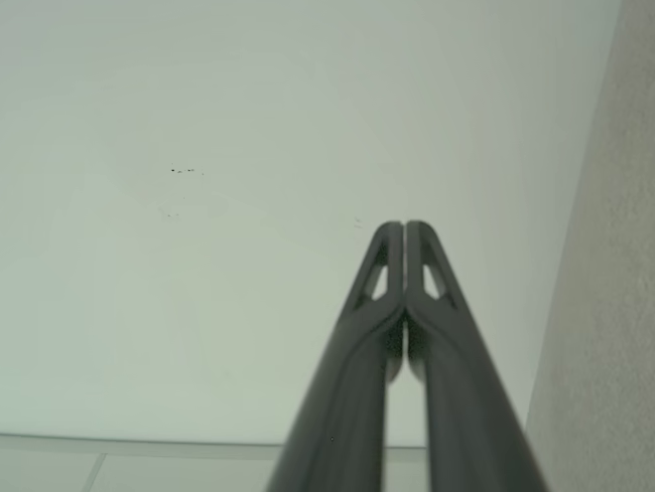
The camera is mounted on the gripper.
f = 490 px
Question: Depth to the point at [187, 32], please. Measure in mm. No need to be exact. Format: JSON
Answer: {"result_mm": 565}

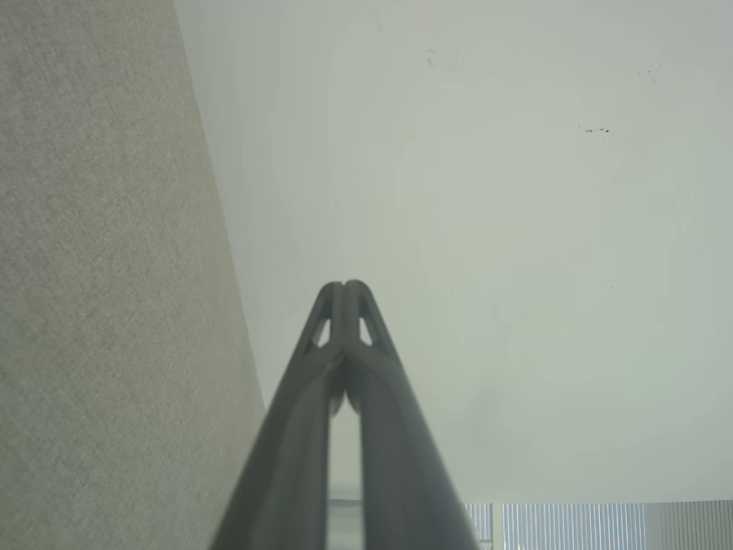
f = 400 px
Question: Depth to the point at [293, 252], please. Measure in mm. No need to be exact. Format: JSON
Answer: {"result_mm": 686}

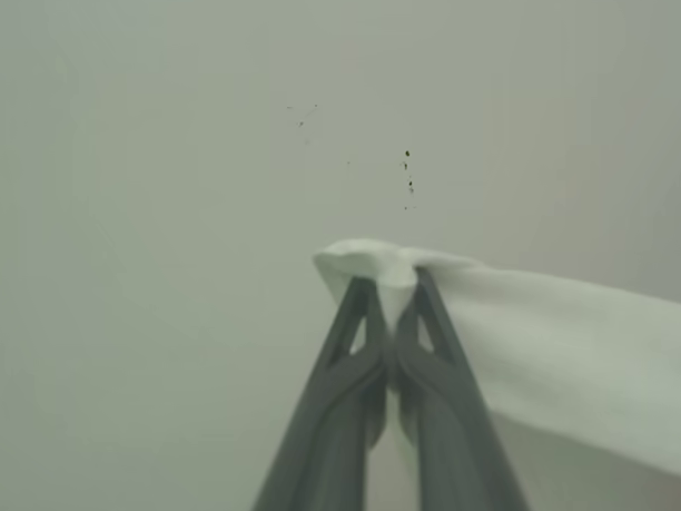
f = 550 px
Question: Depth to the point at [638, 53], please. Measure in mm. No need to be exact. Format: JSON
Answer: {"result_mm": 467}

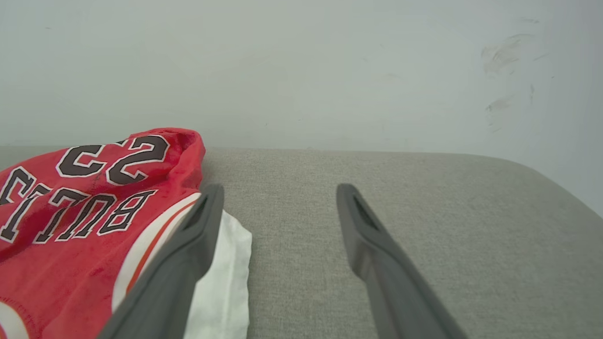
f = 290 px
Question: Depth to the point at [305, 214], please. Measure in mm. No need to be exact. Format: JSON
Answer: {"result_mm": 276}

